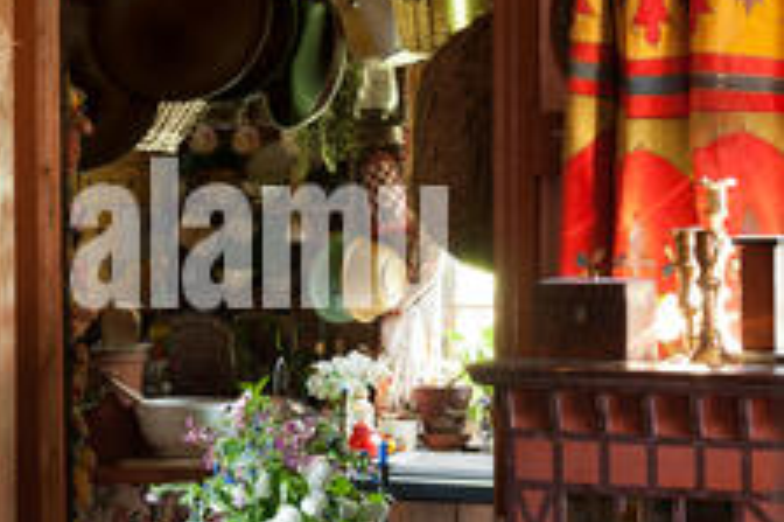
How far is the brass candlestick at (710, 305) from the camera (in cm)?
325.0
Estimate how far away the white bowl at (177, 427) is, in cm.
697.3
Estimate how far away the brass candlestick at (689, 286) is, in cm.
328.7
